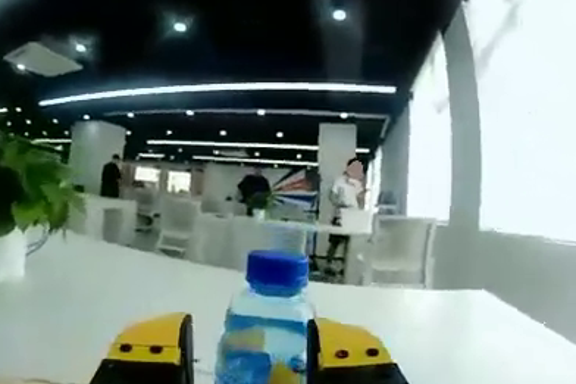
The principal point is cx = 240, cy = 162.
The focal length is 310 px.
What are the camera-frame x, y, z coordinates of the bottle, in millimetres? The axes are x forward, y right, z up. [165, 7, -106]
